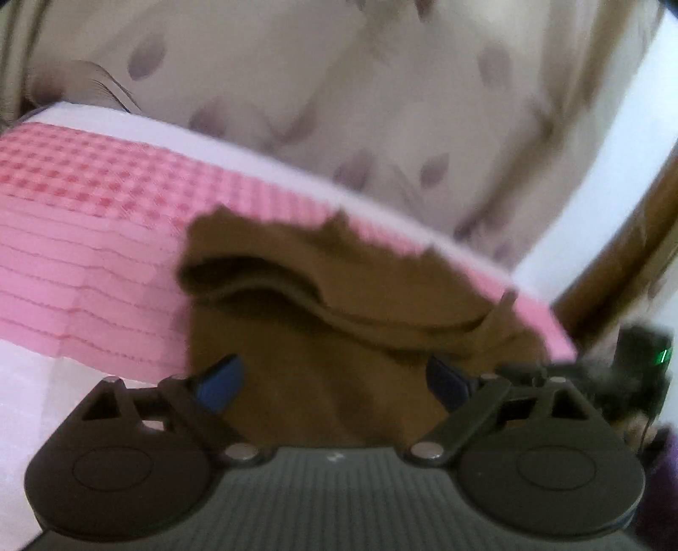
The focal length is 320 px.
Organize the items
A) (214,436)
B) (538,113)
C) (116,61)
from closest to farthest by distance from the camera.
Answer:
(214,436), (116,61), (538,113)

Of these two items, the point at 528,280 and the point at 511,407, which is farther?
the point at 528,280

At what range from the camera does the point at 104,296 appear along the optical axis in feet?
0.546

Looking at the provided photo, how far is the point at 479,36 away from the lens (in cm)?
35.0

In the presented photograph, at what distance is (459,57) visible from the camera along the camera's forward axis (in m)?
0.377

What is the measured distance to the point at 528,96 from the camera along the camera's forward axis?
0.434 metres

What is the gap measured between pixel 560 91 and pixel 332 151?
47.4 centimetres

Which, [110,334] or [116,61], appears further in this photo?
[116,61]

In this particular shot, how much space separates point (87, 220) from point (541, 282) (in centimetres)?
108.8

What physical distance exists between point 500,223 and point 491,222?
20mm

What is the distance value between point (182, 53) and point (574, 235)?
1.025m

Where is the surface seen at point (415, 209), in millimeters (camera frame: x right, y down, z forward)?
(146, -139, 582)

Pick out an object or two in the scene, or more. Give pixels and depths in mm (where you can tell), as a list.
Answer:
- pink checked cloth (85, 237): 184 mm
- beige curtain (381, 85): 401 mm
- white sheet (24, 403)
- brown garment (339, 296)

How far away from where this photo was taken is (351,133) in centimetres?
45.1

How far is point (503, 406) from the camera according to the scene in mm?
80

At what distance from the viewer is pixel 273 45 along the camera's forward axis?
1.102 ft

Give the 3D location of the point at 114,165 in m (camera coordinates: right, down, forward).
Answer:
(-0.230, -0.121, 0.256)

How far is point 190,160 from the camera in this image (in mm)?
338
